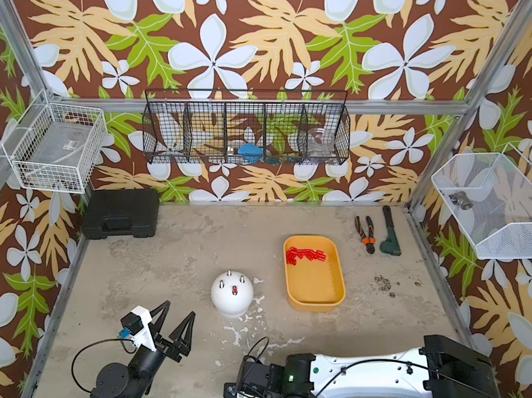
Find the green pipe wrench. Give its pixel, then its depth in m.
(391, 245), 1.099 m
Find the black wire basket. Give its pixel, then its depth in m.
(213, 127), 0.996 m
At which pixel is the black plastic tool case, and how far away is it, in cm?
(134, 212), 120.4 cm
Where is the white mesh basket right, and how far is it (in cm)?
(506, 214), 82.7 cm
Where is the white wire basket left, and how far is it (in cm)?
(59, 147), 87.0 cm
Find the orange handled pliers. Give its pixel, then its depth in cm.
(369, 241), 110.9 cm
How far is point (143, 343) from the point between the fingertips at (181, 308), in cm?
11.1
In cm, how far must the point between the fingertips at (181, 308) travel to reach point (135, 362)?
14.1
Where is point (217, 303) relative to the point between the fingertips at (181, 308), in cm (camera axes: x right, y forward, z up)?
7.0, 17.2, -2.4
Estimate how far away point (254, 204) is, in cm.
125.2
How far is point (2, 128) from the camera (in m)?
0.779
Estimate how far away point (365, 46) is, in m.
0.838
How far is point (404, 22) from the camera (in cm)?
79.9
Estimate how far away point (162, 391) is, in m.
0.827
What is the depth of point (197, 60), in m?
0.860
